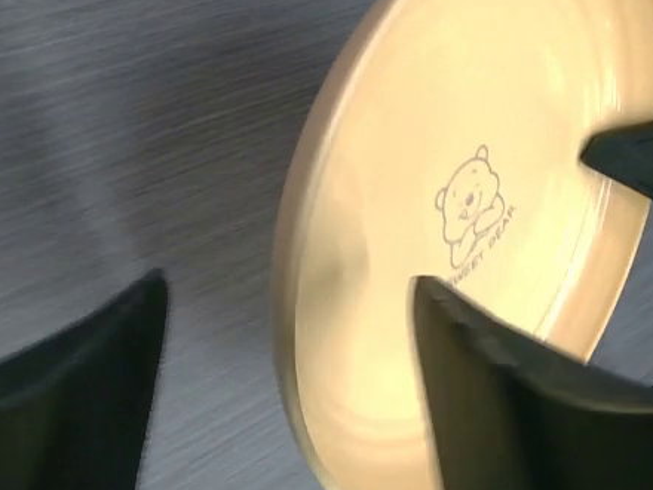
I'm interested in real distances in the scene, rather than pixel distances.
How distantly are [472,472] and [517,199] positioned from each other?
5.59 inches

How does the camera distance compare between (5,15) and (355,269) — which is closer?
(355,269)

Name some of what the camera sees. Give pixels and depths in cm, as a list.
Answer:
- plate (487,195): 21.0 cm

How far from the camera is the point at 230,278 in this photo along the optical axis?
0.29 meters

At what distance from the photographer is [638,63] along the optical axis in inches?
8.62

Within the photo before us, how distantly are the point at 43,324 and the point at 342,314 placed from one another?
0.15 m

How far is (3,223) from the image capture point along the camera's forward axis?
0.24 metres

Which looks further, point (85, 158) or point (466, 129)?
point (85, 158)

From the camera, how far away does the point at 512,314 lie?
0.24 m

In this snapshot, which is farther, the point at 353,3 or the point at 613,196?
the point at 353,3

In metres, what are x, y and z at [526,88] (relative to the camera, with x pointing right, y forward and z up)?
(0.070, 0.204, 0.055)

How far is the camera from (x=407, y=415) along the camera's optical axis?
20.0 cm

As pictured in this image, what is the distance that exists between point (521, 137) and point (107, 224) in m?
0.18

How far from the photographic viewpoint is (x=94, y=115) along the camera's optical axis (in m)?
0.25

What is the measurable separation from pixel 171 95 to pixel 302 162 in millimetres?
171

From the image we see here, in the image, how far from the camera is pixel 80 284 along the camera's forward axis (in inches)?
10.08

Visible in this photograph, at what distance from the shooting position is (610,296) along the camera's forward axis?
0.25 m

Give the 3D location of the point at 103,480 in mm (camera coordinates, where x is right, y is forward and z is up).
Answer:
(-38, 99, -40)
